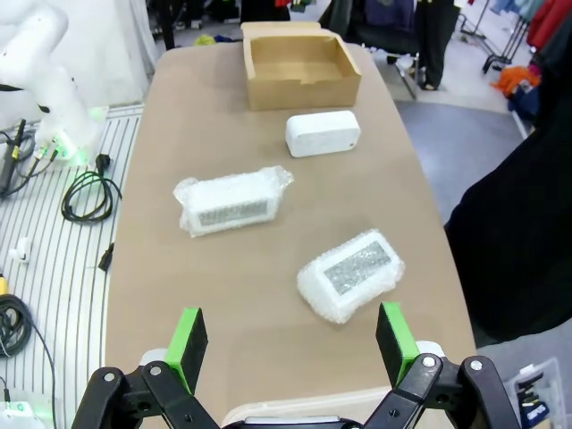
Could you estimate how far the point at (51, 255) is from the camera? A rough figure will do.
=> Looks like 63 cm.
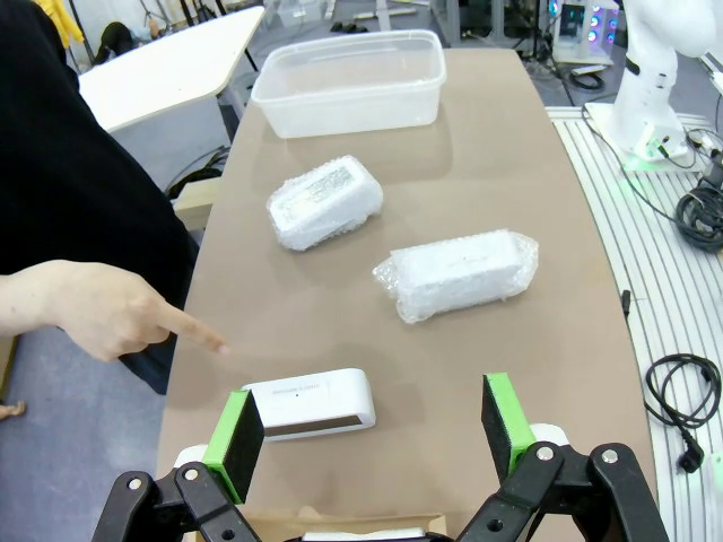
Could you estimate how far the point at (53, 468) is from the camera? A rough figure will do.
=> Looks like 135 cm.
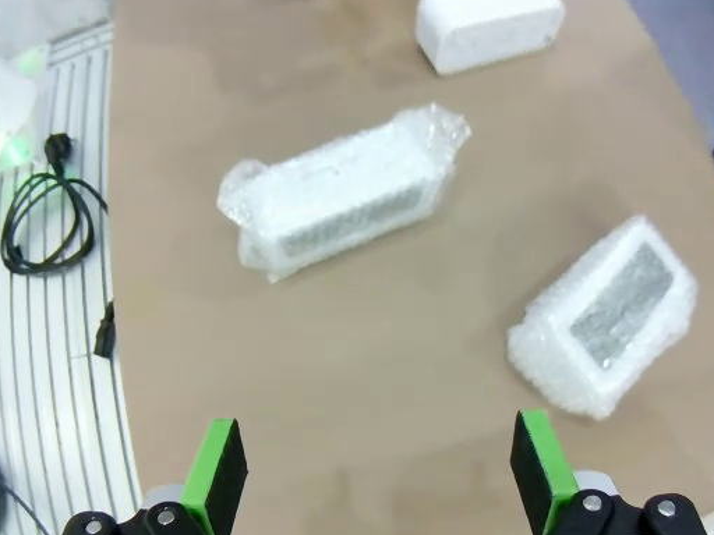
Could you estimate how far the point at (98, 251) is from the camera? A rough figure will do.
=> Looks like 57 cm.
